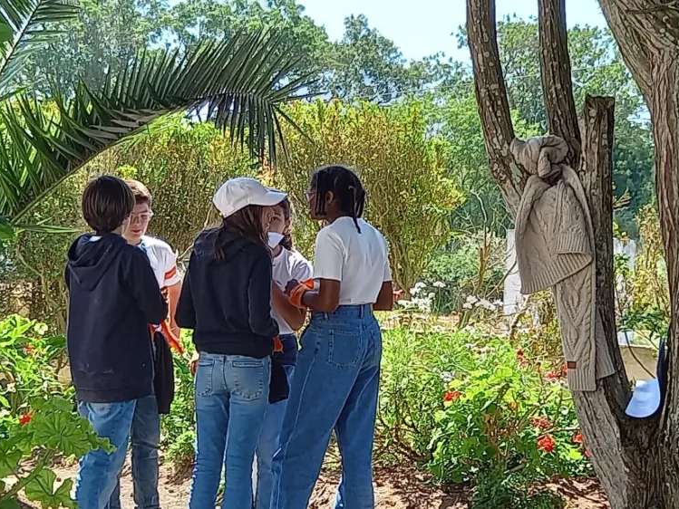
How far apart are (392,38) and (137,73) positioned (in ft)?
82.2

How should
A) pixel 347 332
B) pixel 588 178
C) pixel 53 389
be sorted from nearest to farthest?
pixel 588 178 → pixel 347 332 → pixel 53 389

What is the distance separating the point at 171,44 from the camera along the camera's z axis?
9.13 feet

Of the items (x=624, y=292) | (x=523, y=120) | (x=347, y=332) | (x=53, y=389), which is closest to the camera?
(x=347, y=332)

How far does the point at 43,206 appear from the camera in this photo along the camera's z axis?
5.67m

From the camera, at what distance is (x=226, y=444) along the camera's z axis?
2.70 meters

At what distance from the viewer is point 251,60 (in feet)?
8.37

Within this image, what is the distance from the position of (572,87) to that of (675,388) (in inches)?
38.4

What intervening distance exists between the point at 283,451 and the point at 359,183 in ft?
3.35

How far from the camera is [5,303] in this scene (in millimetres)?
6032

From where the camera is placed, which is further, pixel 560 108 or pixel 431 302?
pixel 431 302

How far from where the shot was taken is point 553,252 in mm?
2364

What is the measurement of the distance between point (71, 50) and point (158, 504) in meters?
11.7

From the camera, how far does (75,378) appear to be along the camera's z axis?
2553 millimetres

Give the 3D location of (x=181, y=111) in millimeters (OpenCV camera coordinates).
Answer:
(-517, -468, 2629)

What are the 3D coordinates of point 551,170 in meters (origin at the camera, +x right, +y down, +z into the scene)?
(0.62, -0.25, 2.37)

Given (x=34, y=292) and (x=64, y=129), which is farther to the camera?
(x=34, y=292)

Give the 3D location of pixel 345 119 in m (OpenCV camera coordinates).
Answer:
(0.06, -1.29, 7.66)

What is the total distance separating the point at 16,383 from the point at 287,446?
1575 millimetres

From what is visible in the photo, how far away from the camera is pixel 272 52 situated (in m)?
2.56

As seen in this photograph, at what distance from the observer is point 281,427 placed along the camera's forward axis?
290cm

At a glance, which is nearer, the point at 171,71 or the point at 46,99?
the point at 171,71

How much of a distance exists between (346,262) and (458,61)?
25369mm
